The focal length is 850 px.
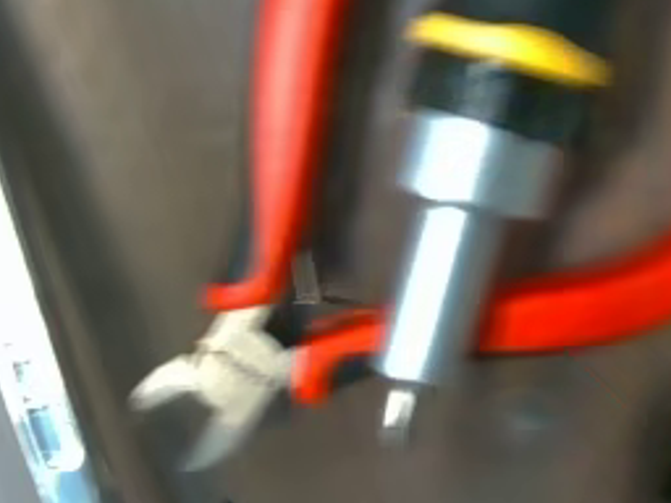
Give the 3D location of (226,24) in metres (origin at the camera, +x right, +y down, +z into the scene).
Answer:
(-0.017, -0.035, 0.136)

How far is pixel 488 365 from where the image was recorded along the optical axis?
14.1 centimetres

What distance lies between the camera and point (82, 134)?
0.141 m

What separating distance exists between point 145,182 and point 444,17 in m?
0.058

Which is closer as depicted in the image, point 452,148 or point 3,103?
point 452,148

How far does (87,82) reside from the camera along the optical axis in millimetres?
139

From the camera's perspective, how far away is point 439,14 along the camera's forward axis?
4.33 inches

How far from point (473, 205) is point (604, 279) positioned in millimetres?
27

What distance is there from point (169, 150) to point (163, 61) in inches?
0.54

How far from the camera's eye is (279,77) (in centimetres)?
12.3

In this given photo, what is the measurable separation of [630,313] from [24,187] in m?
0.098

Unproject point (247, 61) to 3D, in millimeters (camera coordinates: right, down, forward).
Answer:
(-13, -29, 136)

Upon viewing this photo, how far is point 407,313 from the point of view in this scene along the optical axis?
4.69 inches

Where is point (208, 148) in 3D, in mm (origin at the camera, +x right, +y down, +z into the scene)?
(-20, -16, 140)

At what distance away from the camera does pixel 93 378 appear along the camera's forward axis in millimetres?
149

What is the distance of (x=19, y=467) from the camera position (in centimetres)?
15.5

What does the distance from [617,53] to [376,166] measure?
0.041m

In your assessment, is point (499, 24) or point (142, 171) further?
point (142, 171)

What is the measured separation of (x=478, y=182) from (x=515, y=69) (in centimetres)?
1.5

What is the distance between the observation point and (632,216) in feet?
0.444

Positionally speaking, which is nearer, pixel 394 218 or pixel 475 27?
pixel 475 27
